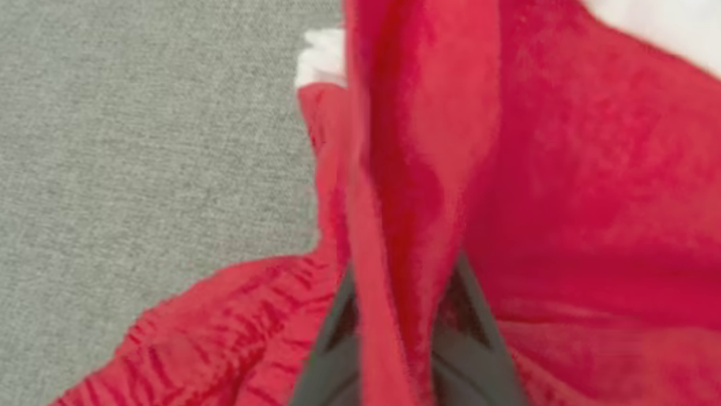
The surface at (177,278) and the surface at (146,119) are 2.3 inches apart.
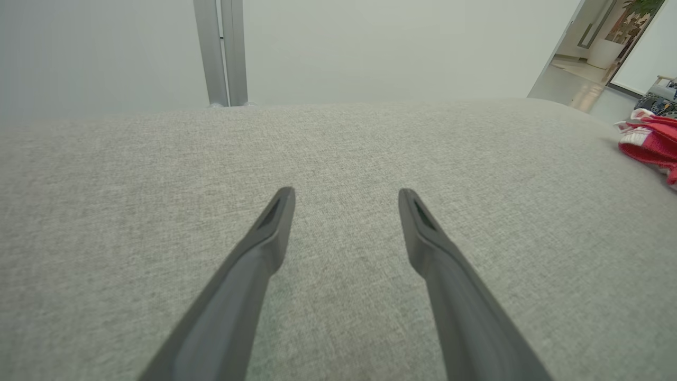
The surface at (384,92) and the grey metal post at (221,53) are 15.3 inches apart.
